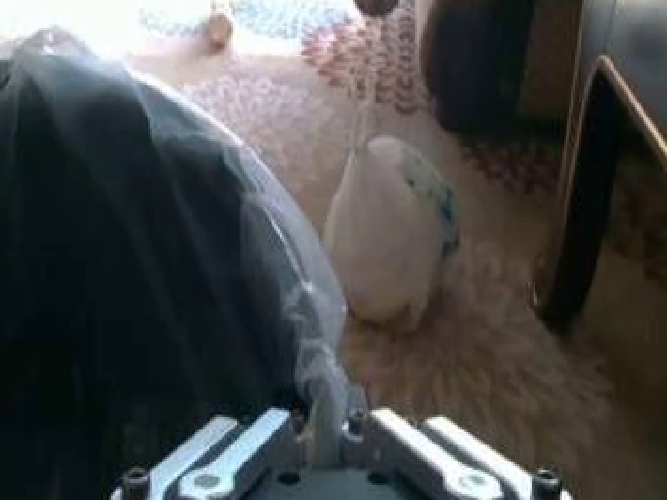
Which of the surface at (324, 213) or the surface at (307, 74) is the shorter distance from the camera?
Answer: The surface at (324, 213).
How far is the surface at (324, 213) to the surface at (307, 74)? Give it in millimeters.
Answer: 512 mm.
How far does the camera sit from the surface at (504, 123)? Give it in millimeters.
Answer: 1340 mm.
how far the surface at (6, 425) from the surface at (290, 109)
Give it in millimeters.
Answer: 1136 mm.
